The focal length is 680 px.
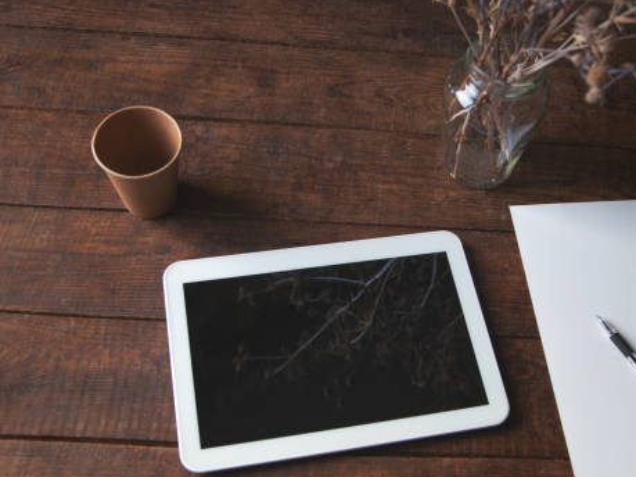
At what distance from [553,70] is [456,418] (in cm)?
53

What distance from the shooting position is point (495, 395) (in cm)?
72

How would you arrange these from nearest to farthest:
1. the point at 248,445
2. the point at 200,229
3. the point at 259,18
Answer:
the point at 248,445 < the point at 200,229 < the point at 259,18

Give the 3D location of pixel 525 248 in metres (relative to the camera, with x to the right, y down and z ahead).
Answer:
(0.25, 0.01, 0.81)

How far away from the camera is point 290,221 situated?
0.83m

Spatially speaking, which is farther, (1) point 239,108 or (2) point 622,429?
(1) point 239,108

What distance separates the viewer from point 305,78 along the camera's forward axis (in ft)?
3.06

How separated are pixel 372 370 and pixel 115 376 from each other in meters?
0.27

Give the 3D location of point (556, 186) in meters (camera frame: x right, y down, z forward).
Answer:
(0.31, -0.07, 0.86)

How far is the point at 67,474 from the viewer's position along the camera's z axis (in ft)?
2.24

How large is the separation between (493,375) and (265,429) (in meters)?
0.25

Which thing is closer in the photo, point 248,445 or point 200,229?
point 248,445

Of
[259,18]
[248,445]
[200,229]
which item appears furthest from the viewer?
[259,18]

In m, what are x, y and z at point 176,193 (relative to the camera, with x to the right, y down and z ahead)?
(-0.17, -0.05, 0.83)

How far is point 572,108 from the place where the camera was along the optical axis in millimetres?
924

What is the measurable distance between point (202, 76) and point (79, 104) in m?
0.16

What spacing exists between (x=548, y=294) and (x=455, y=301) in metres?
0.11

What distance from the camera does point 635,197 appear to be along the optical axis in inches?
33.9

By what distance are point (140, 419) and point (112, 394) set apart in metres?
0.04

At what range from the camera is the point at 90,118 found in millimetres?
894

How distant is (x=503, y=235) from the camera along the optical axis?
82 cm

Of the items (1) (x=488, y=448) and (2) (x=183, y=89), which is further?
(2) (x=183, y=89)

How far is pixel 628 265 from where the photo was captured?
800 mm
